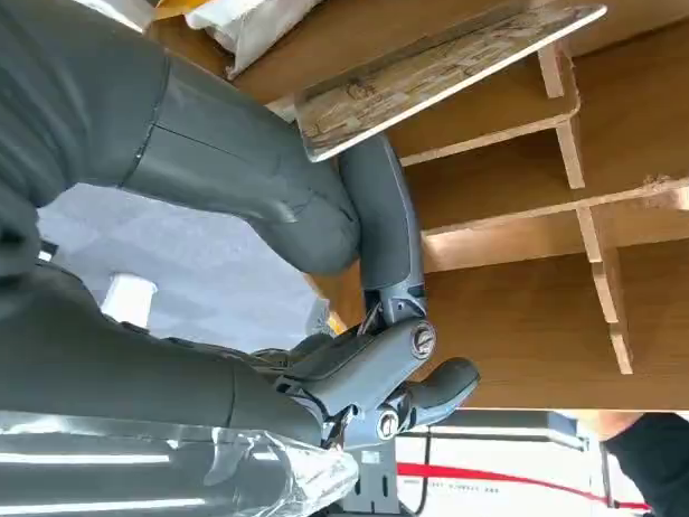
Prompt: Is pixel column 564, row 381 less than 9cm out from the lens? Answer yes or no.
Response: No.

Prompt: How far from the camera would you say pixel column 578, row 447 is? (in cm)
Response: 481.0cm.

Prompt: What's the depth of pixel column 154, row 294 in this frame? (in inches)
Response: 122.2in.

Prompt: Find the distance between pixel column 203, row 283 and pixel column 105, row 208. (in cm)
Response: 80.3cm.

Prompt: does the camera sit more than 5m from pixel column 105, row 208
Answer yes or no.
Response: No.

